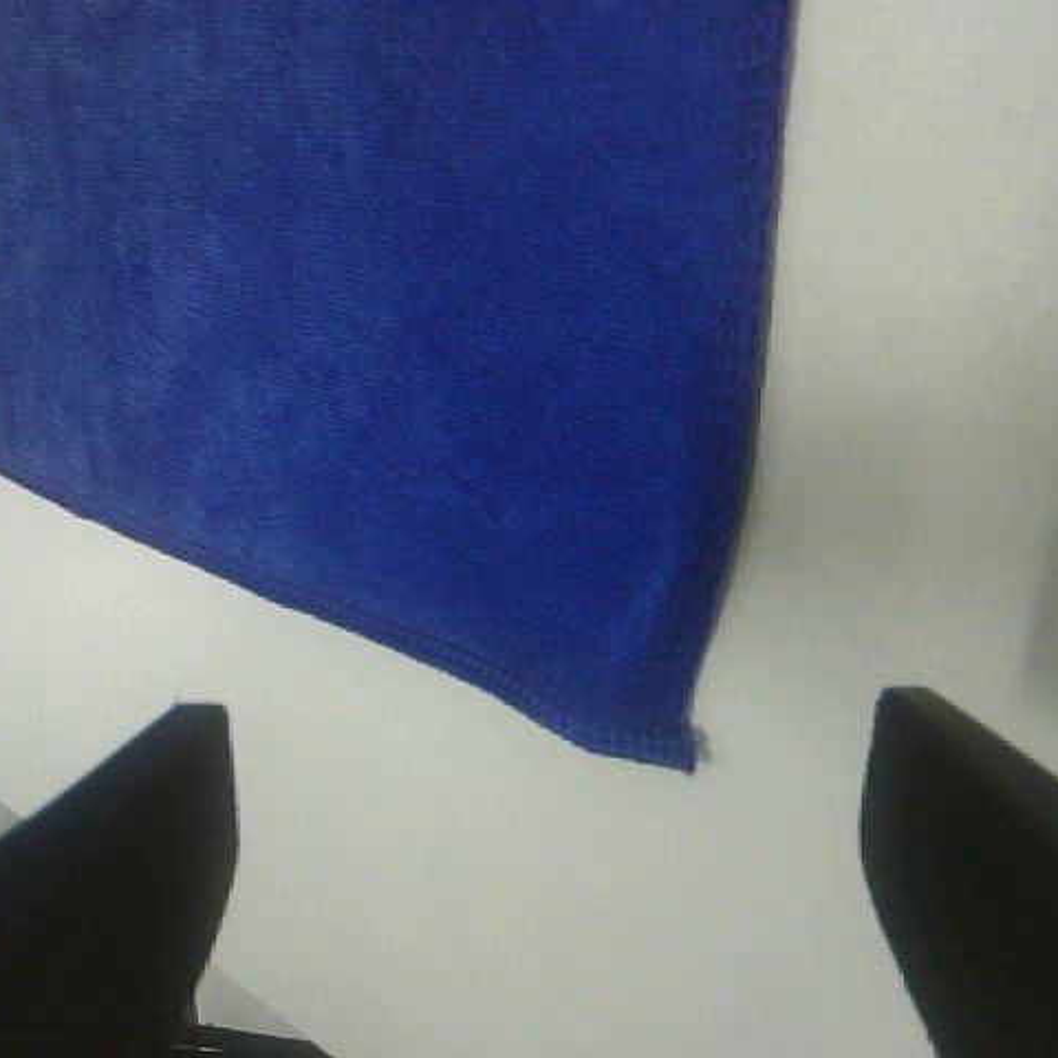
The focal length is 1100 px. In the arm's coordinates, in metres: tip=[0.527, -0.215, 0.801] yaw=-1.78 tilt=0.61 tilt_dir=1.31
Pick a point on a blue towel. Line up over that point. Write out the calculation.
Blue towel: at (360, 303)
Spot straight below the gripper: (700, 641)
Gap right in the image ~ -0.058 m
Gap up in the image ~ 0.041 m
Image right, in the arm's axes = (cos(yaw), sin(yaw)) = (cos(-1.78), sin(-1.78)) = (-0.208, -0.978)
Image up, in the arm's axes = (-sin(yaw), cos(yaw)) = (0.978, -0.208)
Move = gap right * image right + gap up * image up = -0.058 * (-0.208, -0.978) + 0.041 * (0.978, -0.208) = (0.052, 0.048) m
Target = tip + move = (0.527, -0.215) + (0.052, 0.048) = (0.579, -0.167) m
Distance to move = sqrt(0.052**2 + 0.048**2) = 0.071 m
Lined up to begin with (within 0.02 m)? 0.071 >= 0.02, so no
